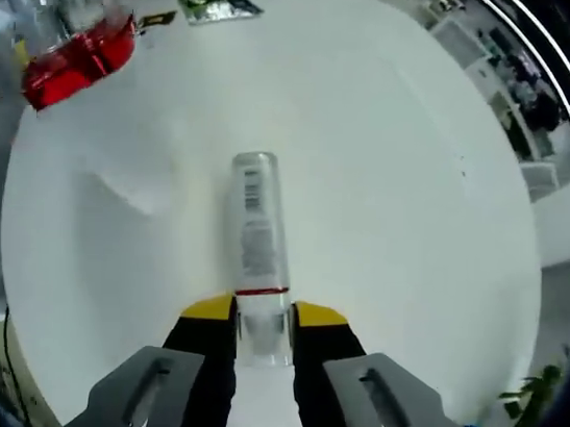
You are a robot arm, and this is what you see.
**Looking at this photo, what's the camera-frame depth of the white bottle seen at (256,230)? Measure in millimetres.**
Depth: 110 mm.

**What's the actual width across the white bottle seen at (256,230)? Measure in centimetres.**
About 2.7 cm across.

